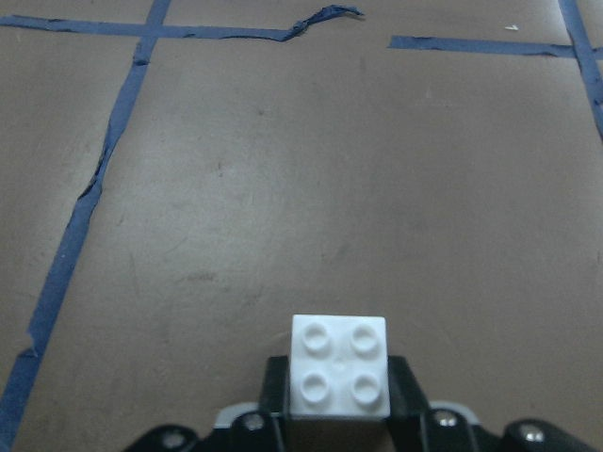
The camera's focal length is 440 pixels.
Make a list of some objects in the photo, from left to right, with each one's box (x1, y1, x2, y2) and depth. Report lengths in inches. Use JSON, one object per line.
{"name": "blue tape", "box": [0, 5, 363, 42], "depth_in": 9.9}
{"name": "blue tape", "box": [0, 0, 171, 452], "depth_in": 6.4}
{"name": "blue tape", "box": [389, 36, 576, 58], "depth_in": 9.6}

